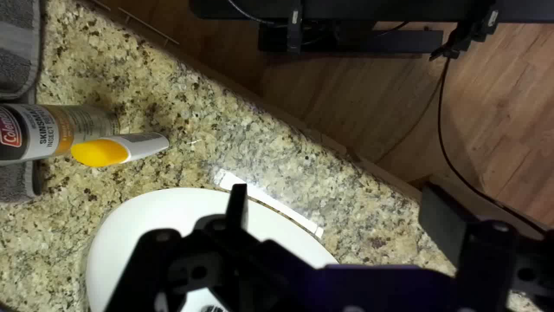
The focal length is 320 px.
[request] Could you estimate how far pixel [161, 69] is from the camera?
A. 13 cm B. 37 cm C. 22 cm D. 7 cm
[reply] B
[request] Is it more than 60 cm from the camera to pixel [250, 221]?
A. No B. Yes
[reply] A
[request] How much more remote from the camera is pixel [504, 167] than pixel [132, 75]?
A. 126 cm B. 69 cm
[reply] B
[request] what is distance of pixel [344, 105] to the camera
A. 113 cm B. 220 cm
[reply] A
